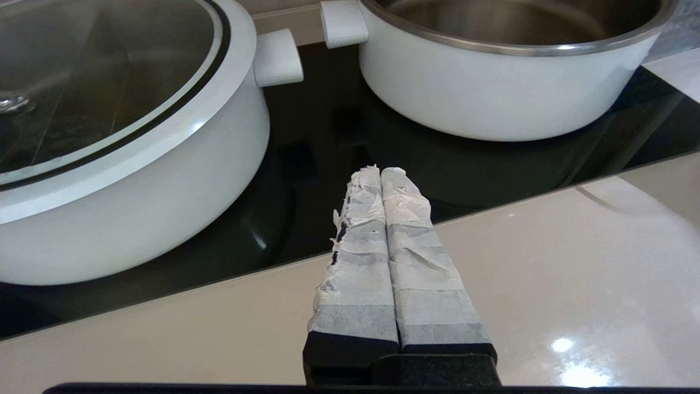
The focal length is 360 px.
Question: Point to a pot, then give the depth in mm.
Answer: (x=491, y=93), 329 mm

